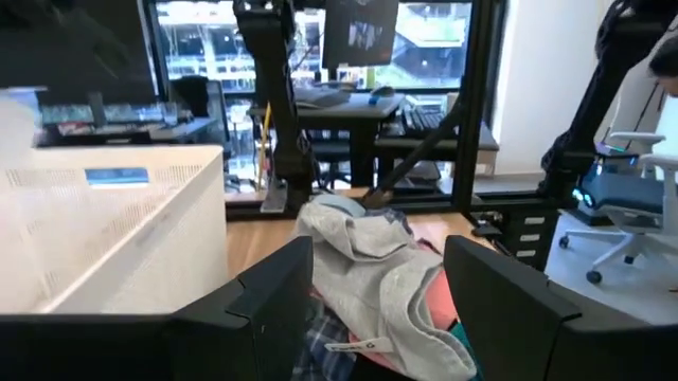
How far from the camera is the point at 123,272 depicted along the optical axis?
0.213 metres

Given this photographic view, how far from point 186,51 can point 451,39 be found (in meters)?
2.483

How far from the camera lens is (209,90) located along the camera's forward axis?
3133 millimetres

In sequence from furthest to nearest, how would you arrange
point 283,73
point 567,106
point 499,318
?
1. point 567,106
2. point 283,73
3. point 499,318

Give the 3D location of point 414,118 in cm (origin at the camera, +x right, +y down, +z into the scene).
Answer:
(26.5, -28.1, 124.7)

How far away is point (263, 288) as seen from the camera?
70mm

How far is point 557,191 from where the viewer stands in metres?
0.829

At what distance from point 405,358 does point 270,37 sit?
0.482 m

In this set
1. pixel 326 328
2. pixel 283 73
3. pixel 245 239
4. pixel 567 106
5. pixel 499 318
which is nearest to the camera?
pixel 499 318

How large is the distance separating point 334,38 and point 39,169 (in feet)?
2.983

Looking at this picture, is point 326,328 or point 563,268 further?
point 563,268

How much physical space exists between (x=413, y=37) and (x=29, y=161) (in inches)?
132.25

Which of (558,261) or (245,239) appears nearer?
(245,239)

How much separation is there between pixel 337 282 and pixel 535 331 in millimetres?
259

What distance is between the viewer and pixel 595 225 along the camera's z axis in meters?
2.558

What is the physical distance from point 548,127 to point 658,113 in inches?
41.37

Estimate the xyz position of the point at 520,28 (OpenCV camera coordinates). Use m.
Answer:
(1.587, -1.486, 3.015)

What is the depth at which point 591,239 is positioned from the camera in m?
2.397

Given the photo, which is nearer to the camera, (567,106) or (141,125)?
(141,125)

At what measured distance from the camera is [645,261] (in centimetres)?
209.1

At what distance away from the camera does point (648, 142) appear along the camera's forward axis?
2170mm

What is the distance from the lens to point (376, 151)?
115.3 cm

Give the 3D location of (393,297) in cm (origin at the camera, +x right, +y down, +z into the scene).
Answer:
(4.3, 8.5, 28.5)
